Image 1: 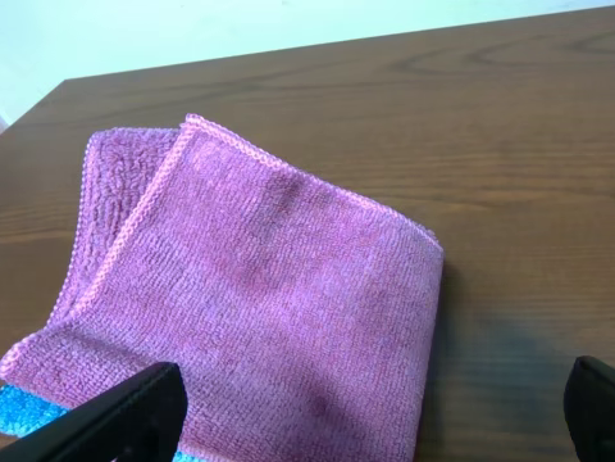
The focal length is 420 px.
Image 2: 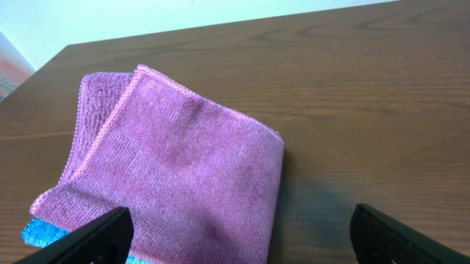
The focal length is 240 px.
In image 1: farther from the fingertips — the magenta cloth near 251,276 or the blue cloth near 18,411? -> The blue cloth.
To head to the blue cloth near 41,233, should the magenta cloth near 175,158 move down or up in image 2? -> Down.
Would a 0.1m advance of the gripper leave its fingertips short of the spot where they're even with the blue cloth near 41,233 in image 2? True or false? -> False.
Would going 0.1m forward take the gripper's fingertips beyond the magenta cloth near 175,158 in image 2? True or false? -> True.
